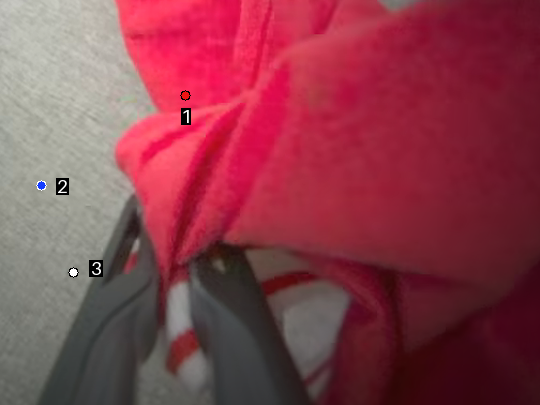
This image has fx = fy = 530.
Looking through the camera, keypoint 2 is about 17.9 cm away.
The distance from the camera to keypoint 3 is 16.8 cm.
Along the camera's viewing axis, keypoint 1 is 16.8 cm out.
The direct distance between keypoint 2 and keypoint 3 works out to 3.6 cm.
